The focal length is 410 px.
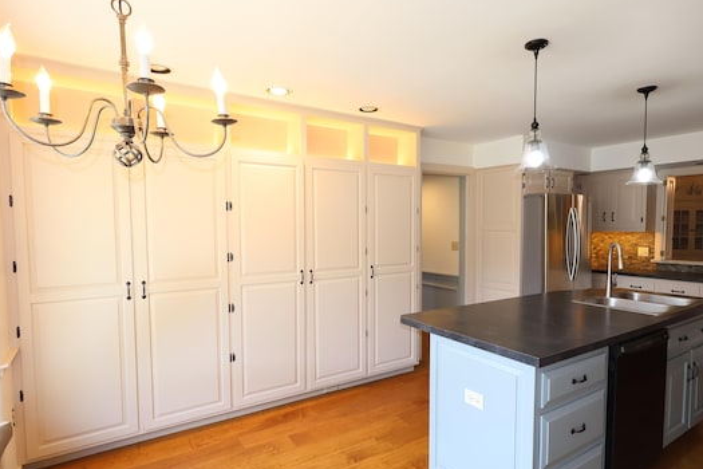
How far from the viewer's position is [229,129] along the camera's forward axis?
3248 mm

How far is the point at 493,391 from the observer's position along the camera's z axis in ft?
6.16

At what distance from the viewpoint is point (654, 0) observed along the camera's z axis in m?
1.77

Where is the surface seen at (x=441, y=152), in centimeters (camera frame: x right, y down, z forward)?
(99, -90, 455)

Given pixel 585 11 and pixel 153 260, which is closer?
pixel 585 11

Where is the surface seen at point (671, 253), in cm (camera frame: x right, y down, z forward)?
(361, 22, 458)

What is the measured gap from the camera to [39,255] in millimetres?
2442

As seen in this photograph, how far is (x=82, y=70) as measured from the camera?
100.0 inches

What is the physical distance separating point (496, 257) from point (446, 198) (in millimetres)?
1097

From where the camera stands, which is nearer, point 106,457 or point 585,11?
point 585,11

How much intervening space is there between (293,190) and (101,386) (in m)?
1.85

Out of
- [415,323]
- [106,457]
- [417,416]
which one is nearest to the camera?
[415,323]

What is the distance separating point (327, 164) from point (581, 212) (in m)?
3.01

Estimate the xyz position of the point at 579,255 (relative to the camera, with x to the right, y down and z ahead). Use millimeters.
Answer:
(2561, 237, 4584)

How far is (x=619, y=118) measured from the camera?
3653 millimetres

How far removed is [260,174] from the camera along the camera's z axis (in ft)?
10.3

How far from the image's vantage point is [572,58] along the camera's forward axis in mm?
2365

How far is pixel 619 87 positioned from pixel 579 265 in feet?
7.70

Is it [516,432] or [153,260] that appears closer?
[516,432]

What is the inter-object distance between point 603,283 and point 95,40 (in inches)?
213

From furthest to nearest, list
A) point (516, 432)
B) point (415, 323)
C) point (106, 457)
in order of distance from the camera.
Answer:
1. point (106, 457)
2. point (415, 323)
3. point (516, 432)

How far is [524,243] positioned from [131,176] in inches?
144

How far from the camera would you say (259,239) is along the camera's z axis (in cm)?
315
